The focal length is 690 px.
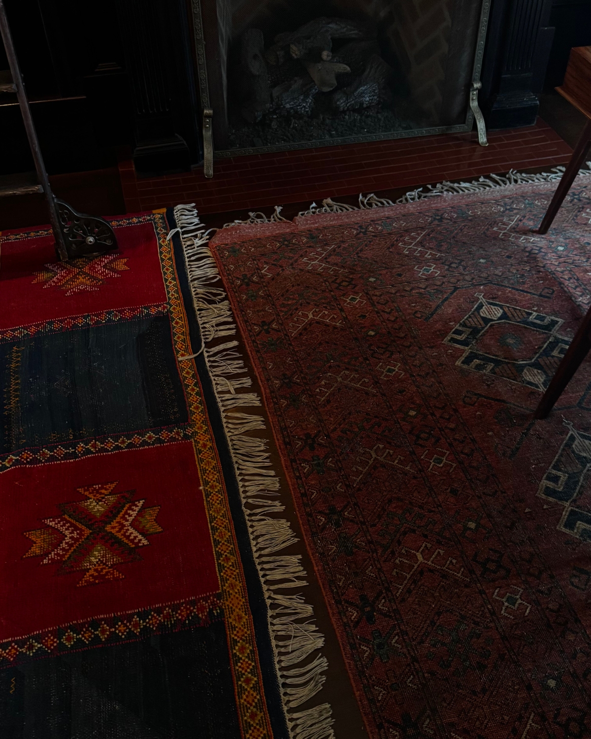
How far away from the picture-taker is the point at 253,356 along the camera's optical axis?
2.27 meters

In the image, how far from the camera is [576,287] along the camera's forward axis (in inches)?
97.7

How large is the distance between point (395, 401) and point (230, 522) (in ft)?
2.08

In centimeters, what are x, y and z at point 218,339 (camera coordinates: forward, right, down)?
(236, -26, -10)

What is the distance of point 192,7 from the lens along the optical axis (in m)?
2.88

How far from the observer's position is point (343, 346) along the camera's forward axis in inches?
90.0

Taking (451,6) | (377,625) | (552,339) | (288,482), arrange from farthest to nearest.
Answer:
(451,6), (552,339), (288,482), (377,625)

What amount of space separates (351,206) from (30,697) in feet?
7.13

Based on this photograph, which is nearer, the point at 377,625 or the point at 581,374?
the point at 377,625

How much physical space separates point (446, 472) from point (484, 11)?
7.45ft

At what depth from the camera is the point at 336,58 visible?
3.33 meters

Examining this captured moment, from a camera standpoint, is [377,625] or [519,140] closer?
[377,625]

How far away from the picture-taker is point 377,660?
154 centimetres

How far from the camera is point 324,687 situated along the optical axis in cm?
152

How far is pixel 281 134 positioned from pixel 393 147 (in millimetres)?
550

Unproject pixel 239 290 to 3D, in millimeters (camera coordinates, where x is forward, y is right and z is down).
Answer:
(2527, -206, -287)

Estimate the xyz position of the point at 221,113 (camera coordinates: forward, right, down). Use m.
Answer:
(3.18, -0.34, -1.18)

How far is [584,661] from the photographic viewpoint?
1.52 m

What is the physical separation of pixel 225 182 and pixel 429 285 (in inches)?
45.4

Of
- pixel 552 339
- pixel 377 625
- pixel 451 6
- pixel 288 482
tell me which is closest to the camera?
pixel 377 625

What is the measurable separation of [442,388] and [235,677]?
3.43 feet

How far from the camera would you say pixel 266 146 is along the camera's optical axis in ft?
10.9
